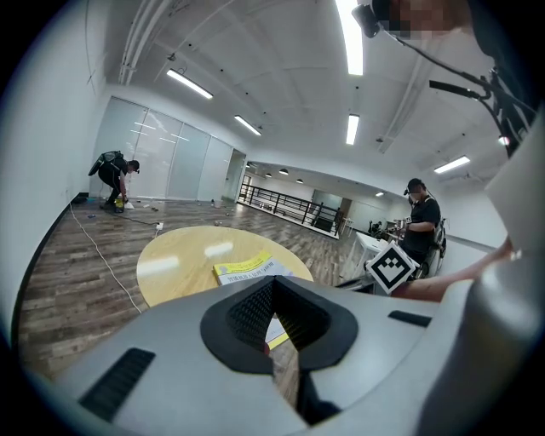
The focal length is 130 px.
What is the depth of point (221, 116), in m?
3.772
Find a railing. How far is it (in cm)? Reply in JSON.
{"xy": [311, 214], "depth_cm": 504.6}
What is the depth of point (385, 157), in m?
3.424
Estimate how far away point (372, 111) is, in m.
2.198
